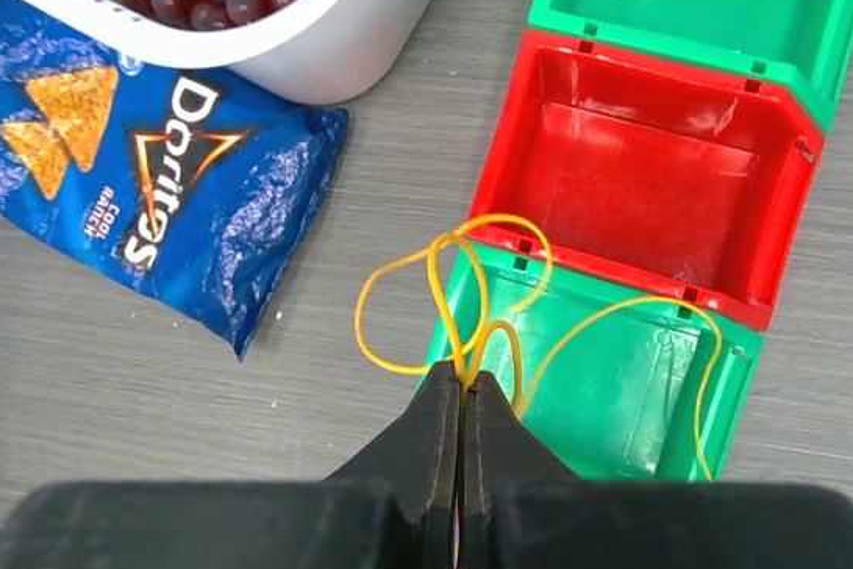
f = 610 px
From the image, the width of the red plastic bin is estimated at 117 mm.
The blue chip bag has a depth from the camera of 408 mm.
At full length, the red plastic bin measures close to 177 mm.
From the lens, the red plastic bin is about 389 mm away.
